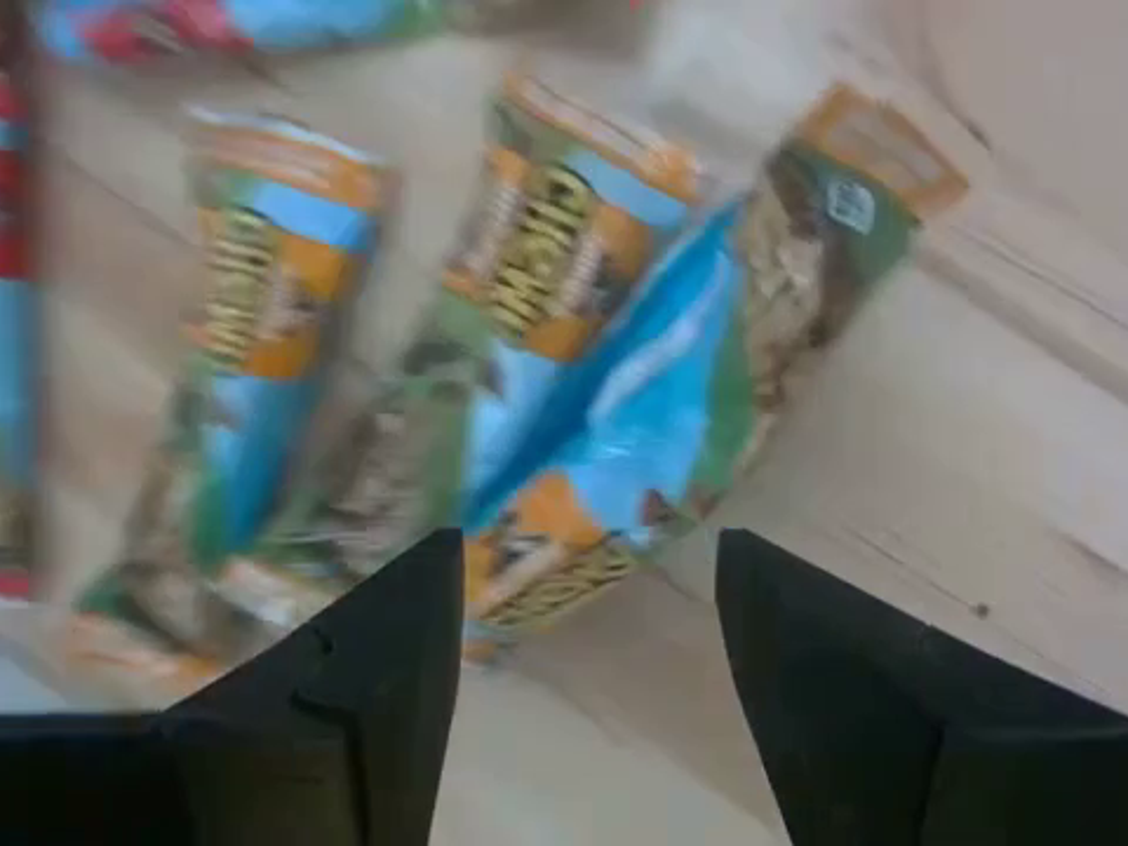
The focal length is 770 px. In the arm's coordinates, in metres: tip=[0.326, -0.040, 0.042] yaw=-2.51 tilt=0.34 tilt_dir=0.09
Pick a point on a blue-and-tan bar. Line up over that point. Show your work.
Blue-and-tan bar: at (649, 386)
Spot straight below the gripper: (633, 493)
Gap right in the picture ≈ 0.002 m
Gap up in the picture ≈ 0.020 m
Picture right, in the arm's axes = (cos(yaw), sin(yaw)) = (cos(-2.51), sin(-2.51)) = (-0.807, -0.590)
Picture up, in the arm's axes = (-sin(yaw), cos(yaw)) = (0.590, -0.807)
Move = gap right × picture right + gap up × picture up = 0.002 × (-0.807, -0.590) + 0.020 × (0.590, -0.807) = (0.010, -0.017) m
New position = tip + move = (0.326, -0.040) + (0.010, -0.017) = (0.336, -0.057) m
Distance to move = √(0.010² + (-0.017)²) = 0.01972 m
Already lined up (within 0.02 m)? 0.01972 < 0.02, so yes
